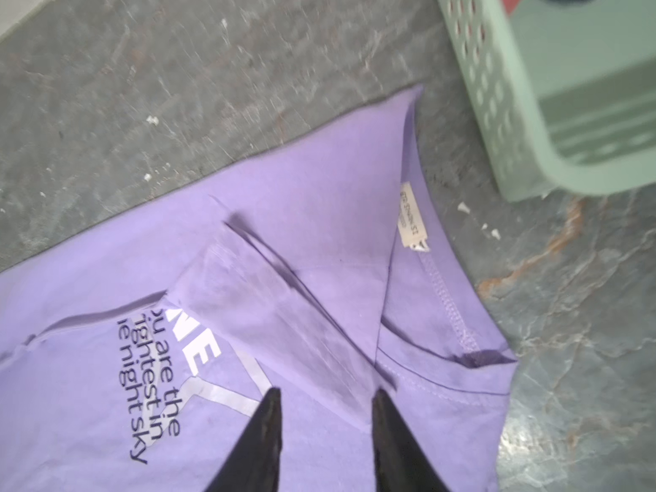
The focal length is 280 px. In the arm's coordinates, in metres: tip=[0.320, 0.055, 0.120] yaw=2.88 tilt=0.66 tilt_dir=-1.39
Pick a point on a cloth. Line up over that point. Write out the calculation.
Cloth: pixel (115, 353)
Going straight down, the gripper lands at: (372, 336)
Offset right in the picture: about -0.241 m
Offset up in the picture: about -0.027 m
Picture right, in the arm's axes = (cos(yaw), sin(yaw)) = (cos(2.88), sin(2.88)) = (-0.966, 0.259)
Picture up, in the arm's axes = (-sin(yaw), cos(yaw)) = (-0.259, -0.966)
Move = offset right * picture right + offset up * picture up = -0.241 * (-0.966, 0.259) + (-0.027) * (-0.259, -0.966) = (0.240, -0.036) m
Target = tip + move = (0.320, 0.055) + (0.240, -0.036) = (0.560, 0.019) m
Length of the move = sqrt(0.240^2 + (-0.036)^2) = 0.243 m
Lined up before the move (within 0.02 m)? 0.243 >= 0.02, so no
